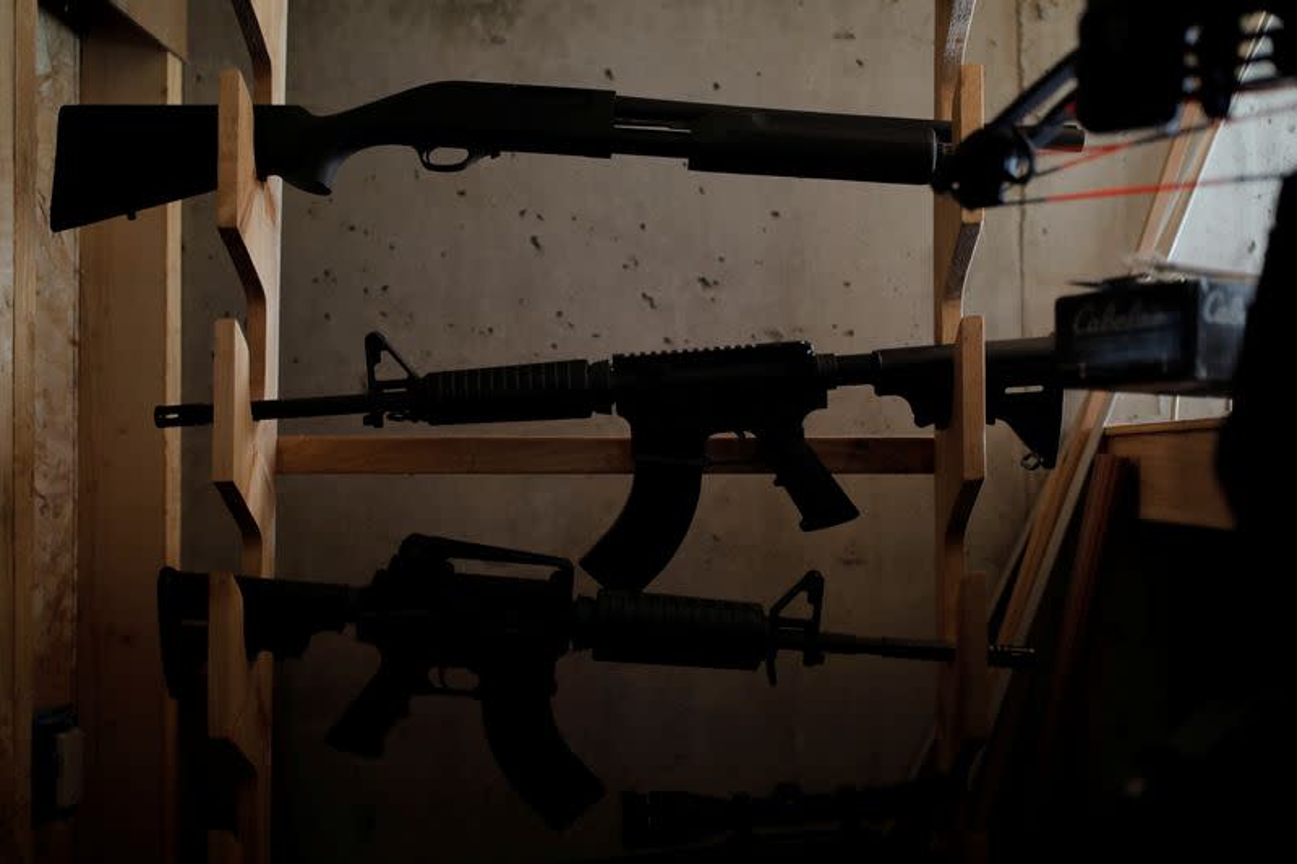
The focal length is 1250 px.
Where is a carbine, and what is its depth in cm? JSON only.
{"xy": [693, 417], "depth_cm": 120.6}
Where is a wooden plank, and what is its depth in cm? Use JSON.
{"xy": [568, 454], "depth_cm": 120.3}
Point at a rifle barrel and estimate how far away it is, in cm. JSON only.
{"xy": [907, 649], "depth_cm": 116.1}
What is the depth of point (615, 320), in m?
1.63
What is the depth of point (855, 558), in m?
1.64
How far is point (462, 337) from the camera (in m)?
1.62
